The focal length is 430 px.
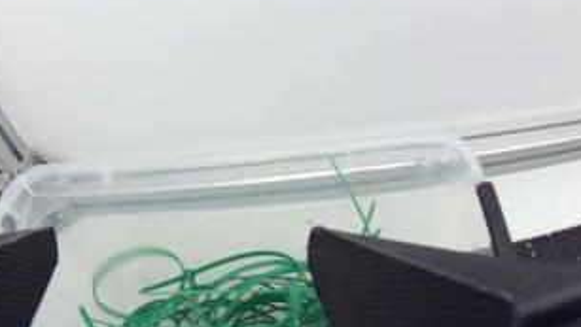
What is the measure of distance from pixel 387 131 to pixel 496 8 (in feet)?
0.529

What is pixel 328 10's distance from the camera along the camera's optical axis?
0.312m

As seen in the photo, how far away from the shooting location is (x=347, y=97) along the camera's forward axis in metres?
0.382

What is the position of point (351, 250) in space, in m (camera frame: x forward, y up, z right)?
(0.095, -0.019, 0.014)

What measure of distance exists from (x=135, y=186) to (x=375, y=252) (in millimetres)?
187

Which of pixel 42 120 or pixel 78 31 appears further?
pixel 42 120

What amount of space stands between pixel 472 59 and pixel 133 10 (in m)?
0.294

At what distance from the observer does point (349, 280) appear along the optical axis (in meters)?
0.097

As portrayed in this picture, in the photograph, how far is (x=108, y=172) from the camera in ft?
0.786

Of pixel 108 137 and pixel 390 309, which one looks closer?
pixel 390 309

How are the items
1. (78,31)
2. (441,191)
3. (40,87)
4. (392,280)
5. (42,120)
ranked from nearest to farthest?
1. (392,280)
2. (441,191)
3. (78,31)
4. (40,87)
5. (42,120)

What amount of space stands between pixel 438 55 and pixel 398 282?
31.7 centimetres

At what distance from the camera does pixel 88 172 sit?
0.790ft

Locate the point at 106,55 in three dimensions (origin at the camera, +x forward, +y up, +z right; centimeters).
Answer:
(32.2, 8.9, -14.9)

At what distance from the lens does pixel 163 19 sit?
303 mm

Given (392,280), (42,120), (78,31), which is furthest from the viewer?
(42,120)

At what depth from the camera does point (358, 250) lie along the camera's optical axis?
0.093 metres

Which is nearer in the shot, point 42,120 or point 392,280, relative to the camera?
point 392,280

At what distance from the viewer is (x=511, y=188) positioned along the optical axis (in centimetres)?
41.2

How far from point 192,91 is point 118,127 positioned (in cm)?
8.8

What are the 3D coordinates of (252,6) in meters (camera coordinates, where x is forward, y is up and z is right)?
(0.304, 0.116, -0.025)

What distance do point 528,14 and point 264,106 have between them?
0.856ft

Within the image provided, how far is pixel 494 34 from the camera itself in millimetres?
341
